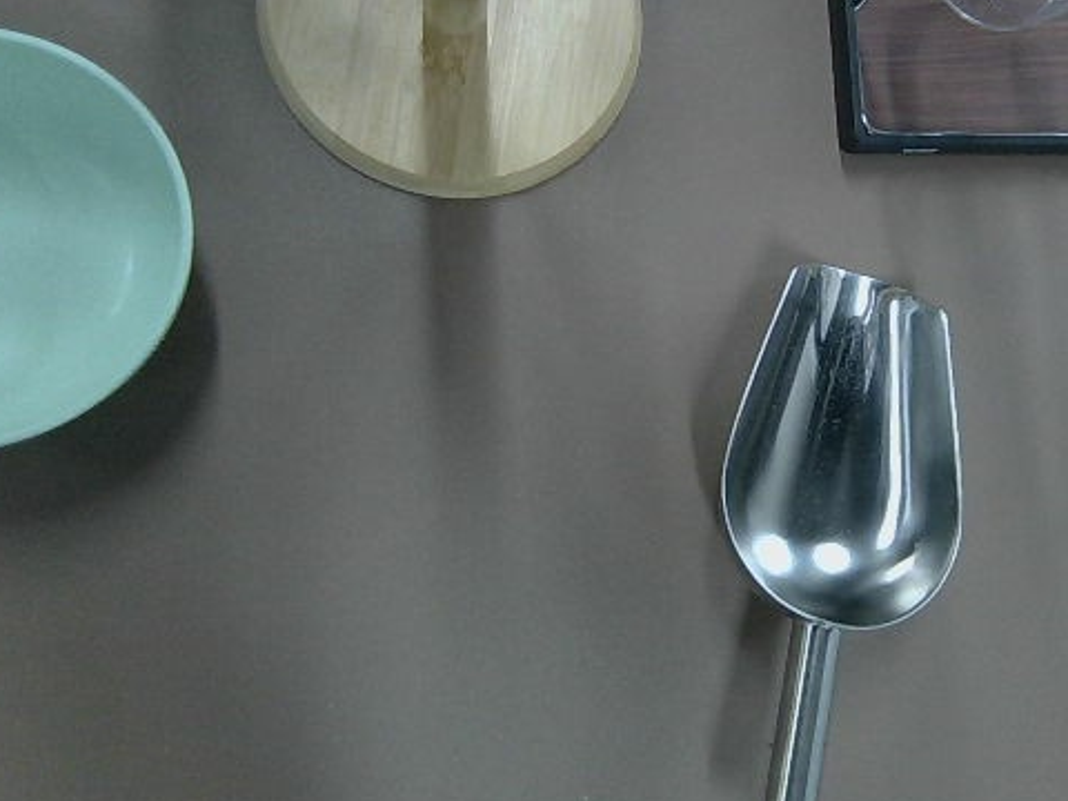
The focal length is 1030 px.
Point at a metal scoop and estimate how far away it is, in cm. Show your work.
Pixel: (842, 492)
Edge pixels: (739, 557), (953, 557)
Size in the image = 953 − 739 = 214 px
True size ≈ 8.4 cm
Depth = focal length × true size / size in the image = 1030 × 8.4 / 214 = 40.4 cm
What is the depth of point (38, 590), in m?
0.357
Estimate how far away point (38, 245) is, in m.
0.364
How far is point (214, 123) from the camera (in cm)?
39.1
